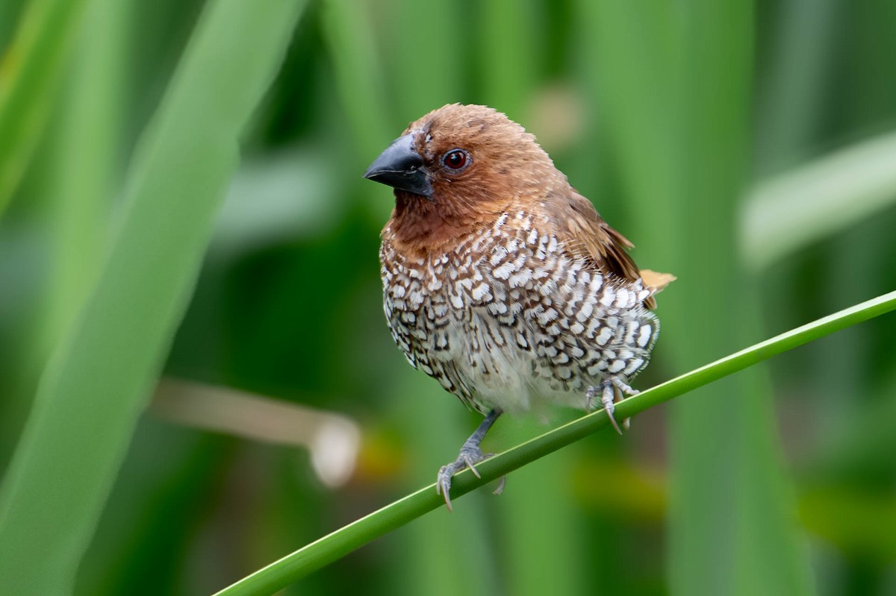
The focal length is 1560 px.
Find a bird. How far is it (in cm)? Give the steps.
Pixel: (507, 276)
Opposite edges: (421, 118), (618, 430)
Span in the image = √((618 − 421)² + (430 − 118)²) = 369 px
Actual span ≈ 6.4 cm
Distance = focal length × actual span ÷ span in the image = 1560 × 6.4 ÷ 369 = 27.1 cm
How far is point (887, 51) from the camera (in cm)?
34.0
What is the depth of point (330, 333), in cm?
36.5
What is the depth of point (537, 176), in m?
0.275
